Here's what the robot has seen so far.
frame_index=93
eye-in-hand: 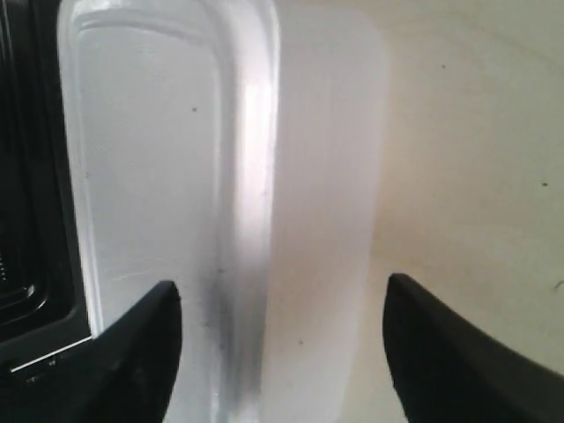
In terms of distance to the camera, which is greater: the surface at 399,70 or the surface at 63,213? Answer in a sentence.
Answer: I think the surface at 63,213.
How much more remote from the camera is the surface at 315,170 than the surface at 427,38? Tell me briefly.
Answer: About 0.035 metres.
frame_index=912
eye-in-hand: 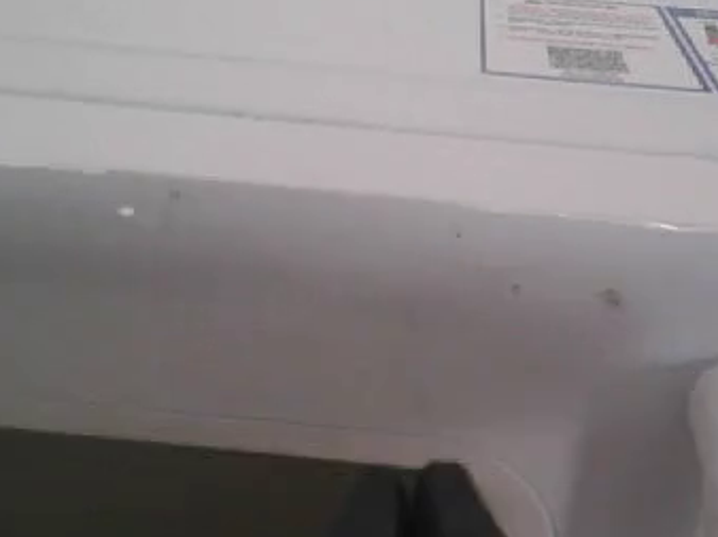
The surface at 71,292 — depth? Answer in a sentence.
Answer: That's 0.165 metres.
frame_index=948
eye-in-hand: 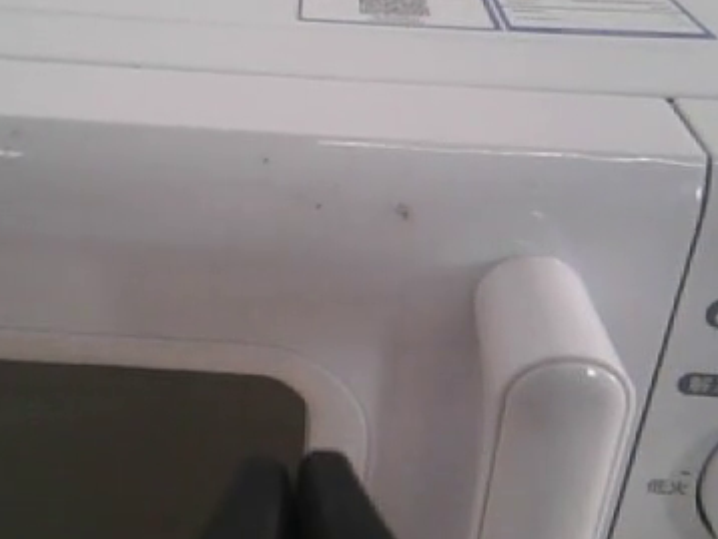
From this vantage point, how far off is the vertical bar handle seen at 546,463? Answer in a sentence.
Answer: The camera is 0.157 metres from the vertical bar handle seen at 546,463.
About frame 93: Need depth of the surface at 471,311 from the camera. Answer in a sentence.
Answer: It's about 0.129 metres away.
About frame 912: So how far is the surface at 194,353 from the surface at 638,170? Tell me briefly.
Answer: Close to 0.077 metres.
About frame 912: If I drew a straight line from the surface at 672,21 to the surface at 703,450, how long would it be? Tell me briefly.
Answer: Around 0.134 metres.
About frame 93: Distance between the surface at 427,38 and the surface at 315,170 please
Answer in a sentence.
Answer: That's roughly 0.058 metres.
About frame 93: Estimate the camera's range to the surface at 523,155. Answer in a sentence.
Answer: It's roughly 0.111 metres from the lens.
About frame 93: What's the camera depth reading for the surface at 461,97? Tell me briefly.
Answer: Around 0.121 metres.
